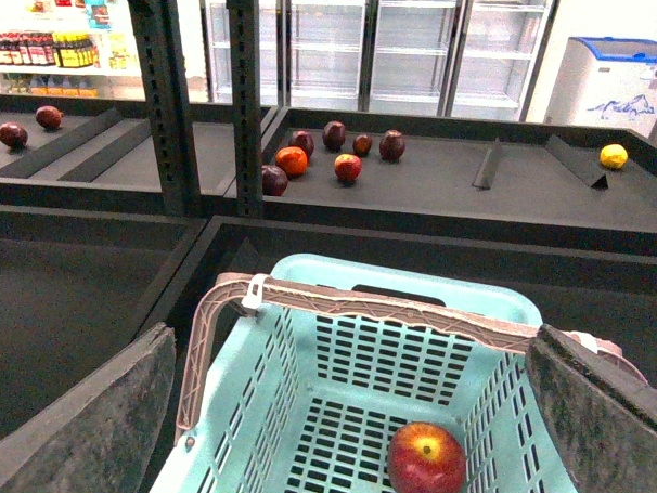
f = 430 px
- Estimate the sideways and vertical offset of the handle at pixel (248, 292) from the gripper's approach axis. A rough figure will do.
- 5 centimetres left, 10 centimetres down
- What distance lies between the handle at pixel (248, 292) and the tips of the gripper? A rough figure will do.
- 19 centimetres
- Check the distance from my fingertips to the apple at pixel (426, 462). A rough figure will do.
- 41 centimetres
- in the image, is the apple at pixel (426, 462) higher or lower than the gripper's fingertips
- lower
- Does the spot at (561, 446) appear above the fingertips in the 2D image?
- no
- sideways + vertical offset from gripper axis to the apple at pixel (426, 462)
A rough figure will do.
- 11 centimetres right, 34 centimetres down
